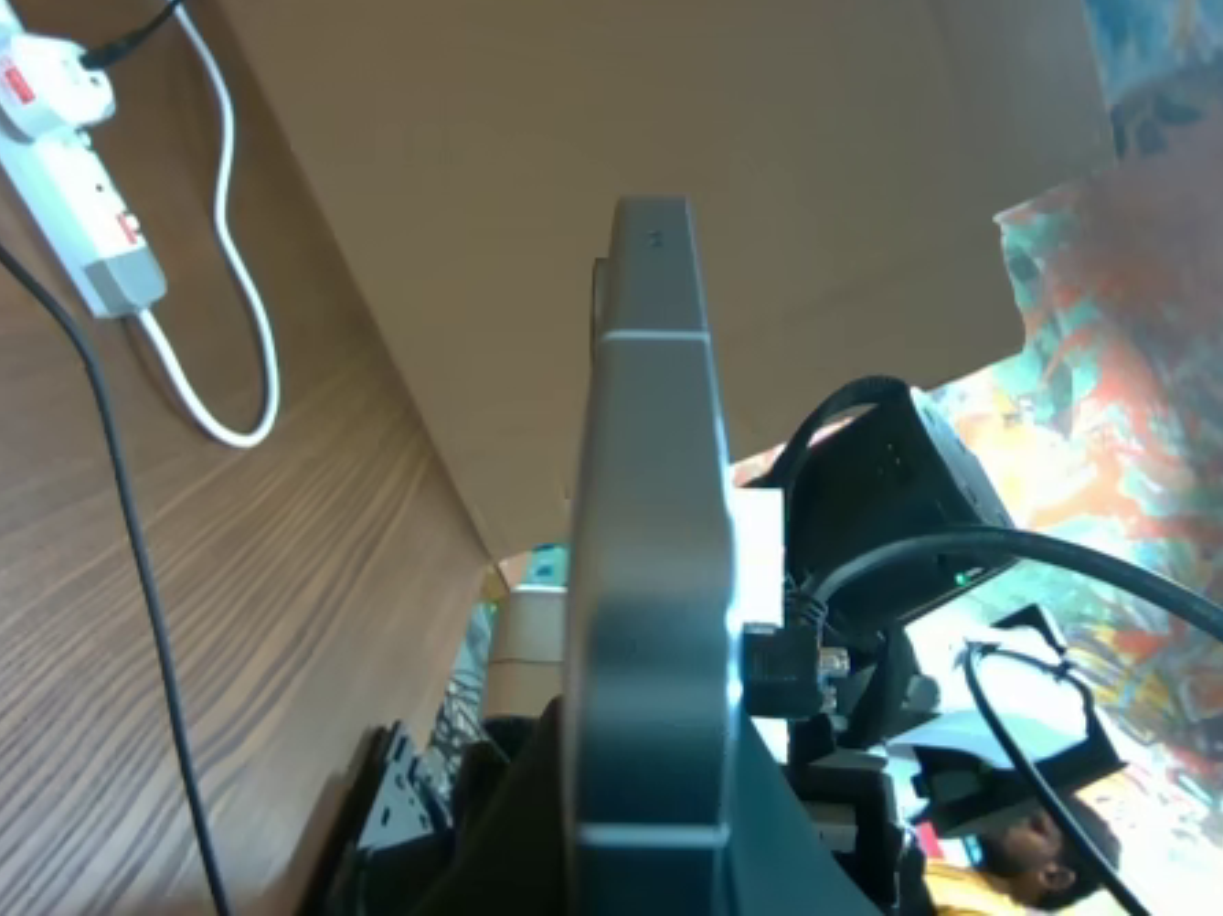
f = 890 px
Input: Pushing the white plug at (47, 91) rightward: does that bring it nearer the image centre?
Output: yes
Input: Pulling the white plug toward the side edge of the photo it's closest to: left or right?
Output: left
